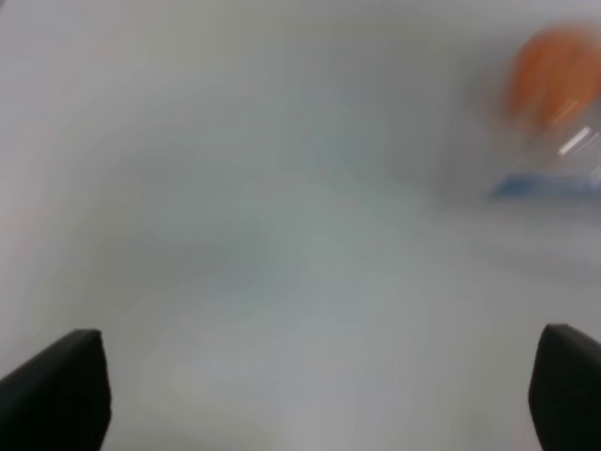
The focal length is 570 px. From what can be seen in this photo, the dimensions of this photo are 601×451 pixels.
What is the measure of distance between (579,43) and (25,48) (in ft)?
1.585

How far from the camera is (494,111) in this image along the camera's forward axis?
1.513 feet

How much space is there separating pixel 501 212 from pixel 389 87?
155 millimetres

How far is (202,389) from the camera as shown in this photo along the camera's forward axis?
320 millimetres

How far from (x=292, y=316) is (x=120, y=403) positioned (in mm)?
108

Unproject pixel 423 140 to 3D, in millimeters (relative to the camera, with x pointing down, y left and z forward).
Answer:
(-63, -96, 443)

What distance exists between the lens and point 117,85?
505 millimetres

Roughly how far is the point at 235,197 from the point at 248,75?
0.478ft

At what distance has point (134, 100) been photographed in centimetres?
49.1

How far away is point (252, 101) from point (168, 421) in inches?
10.75

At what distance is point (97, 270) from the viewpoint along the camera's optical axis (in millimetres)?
377

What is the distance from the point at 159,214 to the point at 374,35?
273mm

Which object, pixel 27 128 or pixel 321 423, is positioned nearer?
pixel 321 423

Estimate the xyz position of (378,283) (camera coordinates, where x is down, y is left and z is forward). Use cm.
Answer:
(3.9, -5.0, 36.1)

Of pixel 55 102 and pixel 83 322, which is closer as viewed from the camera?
pixel 83 322

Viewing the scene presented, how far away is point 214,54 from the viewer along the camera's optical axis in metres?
0.529

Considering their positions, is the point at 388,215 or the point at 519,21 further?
the point at 519,21

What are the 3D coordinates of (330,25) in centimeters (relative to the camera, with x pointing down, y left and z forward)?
(-18.8, -2.9, 55.1)

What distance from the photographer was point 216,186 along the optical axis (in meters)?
0.421

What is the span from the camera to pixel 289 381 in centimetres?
32.2

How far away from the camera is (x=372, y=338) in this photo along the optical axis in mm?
337
